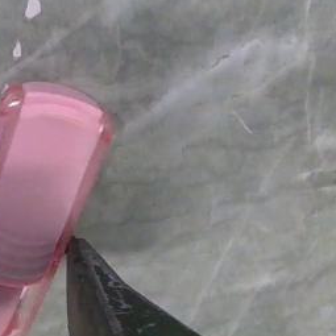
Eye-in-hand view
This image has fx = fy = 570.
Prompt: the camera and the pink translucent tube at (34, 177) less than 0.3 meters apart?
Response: yes

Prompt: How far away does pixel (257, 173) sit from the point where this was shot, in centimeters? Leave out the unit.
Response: 16.1

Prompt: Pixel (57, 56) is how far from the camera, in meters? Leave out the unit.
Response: 0.131

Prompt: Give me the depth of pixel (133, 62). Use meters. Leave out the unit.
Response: 0.138

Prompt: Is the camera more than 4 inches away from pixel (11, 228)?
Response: yes

